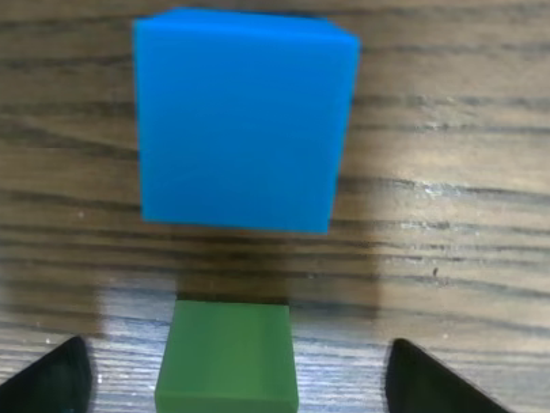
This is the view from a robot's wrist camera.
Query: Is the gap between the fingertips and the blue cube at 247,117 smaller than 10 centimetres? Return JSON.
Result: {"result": true}
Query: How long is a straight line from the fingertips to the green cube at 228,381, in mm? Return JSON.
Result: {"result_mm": 17}
